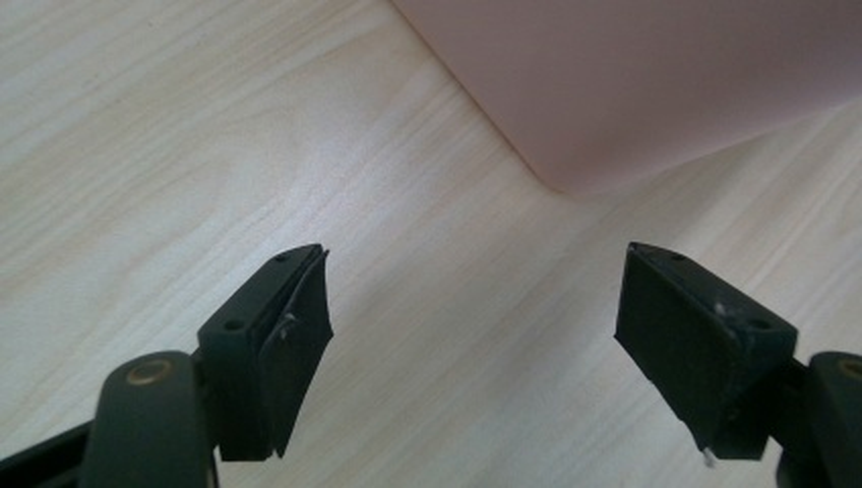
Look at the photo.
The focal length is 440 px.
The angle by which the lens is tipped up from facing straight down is 10 degrees.
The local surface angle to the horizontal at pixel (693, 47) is 82 degrees.
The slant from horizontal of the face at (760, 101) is 85 degrees.
